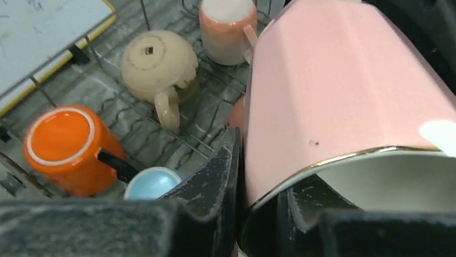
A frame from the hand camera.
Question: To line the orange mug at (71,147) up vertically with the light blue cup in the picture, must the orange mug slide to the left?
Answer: no

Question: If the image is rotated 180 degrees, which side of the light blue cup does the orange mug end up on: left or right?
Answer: right

